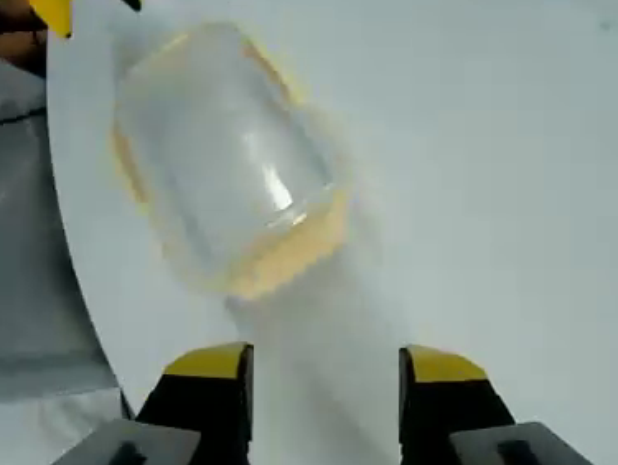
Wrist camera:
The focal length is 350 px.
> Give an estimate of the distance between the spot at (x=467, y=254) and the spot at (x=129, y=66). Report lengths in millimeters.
383
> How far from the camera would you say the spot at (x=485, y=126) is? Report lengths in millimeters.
235
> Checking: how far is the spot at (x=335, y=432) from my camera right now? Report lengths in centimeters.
19.4
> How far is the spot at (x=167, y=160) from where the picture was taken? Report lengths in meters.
0.273
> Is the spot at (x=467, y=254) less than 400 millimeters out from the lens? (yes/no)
Yes
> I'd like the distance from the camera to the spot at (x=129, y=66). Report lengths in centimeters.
32.4
